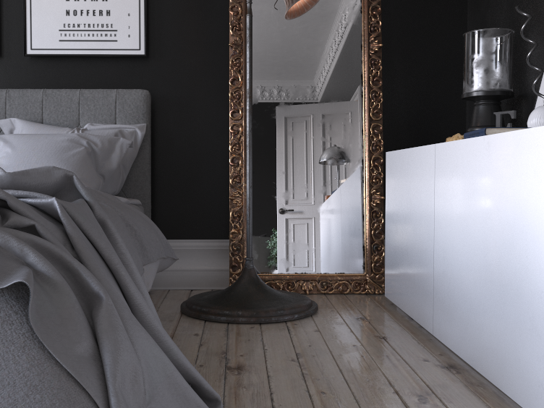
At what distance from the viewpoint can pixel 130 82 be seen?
13.7ft

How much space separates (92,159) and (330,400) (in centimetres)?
212

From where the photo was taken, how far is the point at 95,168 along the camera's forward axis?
3629 millimetres

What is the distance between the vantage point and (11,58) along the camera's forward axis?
412cm

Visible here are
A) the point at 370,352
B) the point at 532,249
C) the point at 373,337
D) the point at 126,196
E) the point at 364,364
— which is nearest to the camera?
the point at 532,249

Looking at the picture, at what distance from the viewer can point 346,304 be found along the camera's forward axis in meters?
3.73

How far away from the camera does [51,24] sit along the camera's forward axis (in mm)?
4072

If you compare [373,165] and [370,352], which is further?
[373,165]

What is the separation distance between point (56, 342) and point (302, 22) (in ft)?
10.3

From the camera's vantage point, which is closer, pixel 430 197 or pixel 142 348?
pixel 142 348

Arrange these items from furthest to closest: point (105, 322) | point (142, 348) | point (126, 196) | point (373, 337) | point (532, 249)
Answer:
1. point (126, 196)
2. point (373, 337)
3. point (532, 249)
4. point (142, 348)
5. point (105, 322)

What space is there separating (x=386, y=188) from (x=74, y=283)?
2.39 meters

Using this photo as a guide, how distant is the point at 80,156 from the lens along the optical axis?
350 cm

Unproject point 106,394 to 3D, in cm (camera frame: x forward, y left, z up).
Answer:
(147, 38, -44)

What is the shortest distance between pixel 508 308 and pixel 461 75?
256 cm

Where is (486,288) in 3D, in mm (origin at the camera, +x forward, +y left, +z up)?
(2241, -738, -290)

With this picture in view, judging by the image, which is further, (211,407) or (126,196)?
(126,196)

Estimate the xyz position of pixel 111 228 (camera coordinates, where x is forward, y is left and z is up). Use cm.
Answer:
(202, 51, -8)

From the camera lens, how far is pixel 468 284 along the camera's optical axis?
242 centimetres

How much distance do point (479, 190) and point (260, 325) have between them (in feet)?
4.53

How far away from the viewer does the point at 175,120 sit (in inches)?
165

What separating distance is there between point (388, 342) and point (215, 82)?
2116mm

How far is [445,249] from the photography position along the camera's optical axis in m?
2.67
